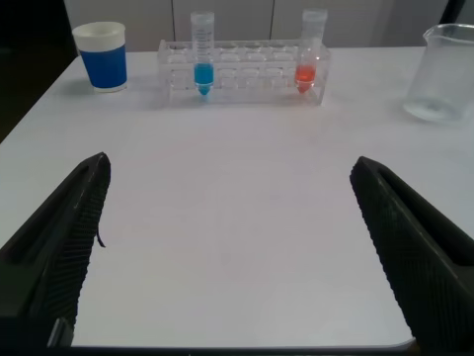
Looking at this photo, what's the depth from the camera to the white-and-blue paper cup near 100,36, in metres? 0.452 m
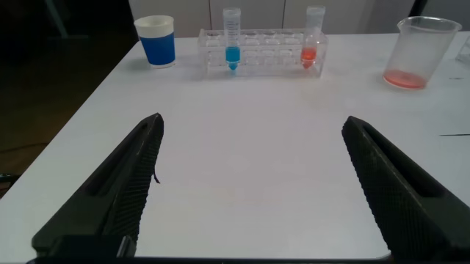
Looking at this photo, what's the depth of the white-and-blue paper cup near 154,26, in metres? 0.449 m
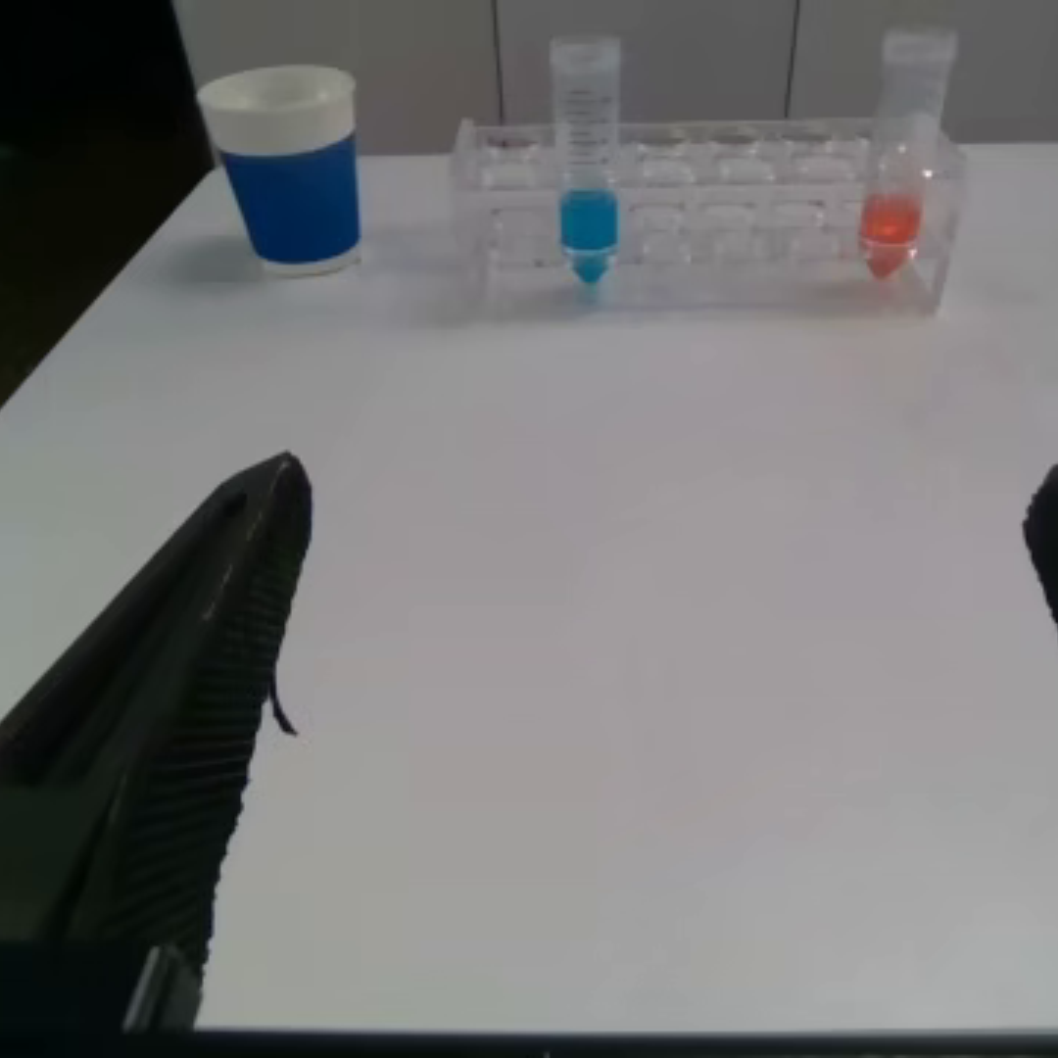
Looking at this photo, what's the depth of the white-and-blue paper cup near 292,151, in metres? 0.469 m
